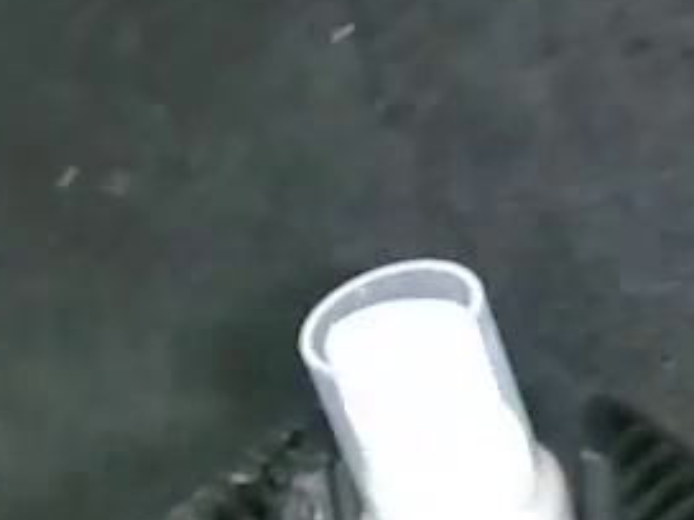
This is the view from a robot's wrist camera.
The distance from the surface at (509, 108) to the surface at (572, 258) is 0.018 meters.
The distance from the camera to the surface at (509, 108) is 0.115 meters.
The direct distance between the surface at (679, 276) and the surface at (350, 121) works out to 0.039 meters.
The surface at (39, 240) appears at a camera distance of 0.117 meters.
Looking through the camera, the surface at (47, 495) is about 0.125 meters away.
The camera depth at the surface at (350, 121) is 0.115 meters.
Along the camera's viewing axis, the surface at (572, 258) is 0.120 meters out.
The camera sees the surface at (570, 291) at a depth of 0.121 meters.
